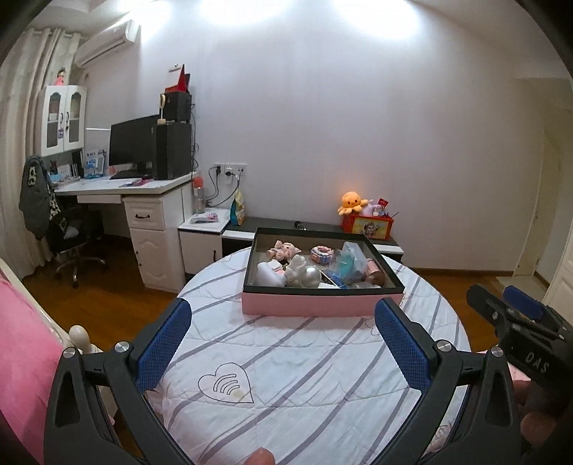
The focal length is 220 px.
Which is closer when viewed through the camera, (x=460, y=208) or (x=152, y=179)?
(x=152, y=179)

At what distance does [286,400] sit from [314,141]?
4.872ft

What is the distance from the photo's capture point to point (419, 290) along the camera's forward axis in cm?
41.1

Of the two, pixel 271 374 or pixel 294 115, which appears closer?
pixel 271 374

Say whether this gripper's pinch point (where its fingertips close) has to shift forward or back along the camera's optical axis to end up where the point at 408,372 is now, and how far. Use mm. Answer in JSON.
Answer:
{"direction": "back", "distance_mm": 66}

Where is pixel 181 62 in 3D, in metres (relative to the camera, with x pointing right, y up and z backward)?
(-0.775, 1.344, -1.184)

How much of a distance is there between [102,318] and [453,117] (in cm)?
297.0

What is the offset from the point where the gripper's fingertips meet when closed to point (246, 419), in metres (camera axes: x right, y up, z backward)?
(-0.038, -0.167, -0.047)

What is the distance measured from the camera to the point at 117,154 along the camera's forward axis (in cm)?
132.5

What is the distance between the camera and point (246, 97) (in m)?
1.306

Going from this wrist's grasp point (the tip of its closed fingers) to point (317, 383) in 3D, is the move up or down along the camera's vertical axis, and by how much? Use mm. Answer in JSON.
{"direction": "down", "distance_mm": 151}

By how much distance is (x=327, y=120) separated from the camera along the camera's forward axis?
4.407 ft

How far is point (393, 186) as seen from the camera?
1485 millimetres

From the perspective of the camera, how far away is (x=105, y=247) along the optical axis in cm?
171.7

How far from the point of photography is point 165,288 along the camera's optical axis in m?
1.336

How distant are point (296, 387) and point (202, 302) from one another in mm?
214

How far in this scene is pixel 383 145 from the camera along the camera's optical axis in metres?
1.376

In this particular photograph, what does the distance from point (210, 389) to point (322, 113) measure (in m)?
1.558

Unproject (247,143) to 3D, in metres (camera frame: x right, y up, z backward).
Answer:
(-0.238, 0.647, -1.440)

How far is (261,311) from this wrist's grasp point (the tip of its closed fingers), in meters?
0.230

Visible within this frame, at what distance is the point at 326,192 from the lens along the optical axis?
1546 millimetres

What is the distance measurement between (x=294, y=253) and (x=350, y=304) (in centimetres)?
18.6

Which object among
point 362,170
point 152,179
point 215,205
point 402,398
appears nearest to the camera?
point 402,398

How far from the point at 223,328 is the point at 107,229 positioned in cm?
227.1

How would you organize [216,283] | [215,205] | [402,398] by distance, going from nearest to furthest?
[402,398]
[216,283]
[215,205]

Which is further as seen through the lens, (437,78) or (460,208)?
(460,208)

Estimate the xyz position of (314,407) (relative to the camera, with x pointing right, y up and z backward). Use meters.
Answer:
(0.039, -0.200, -0.197)
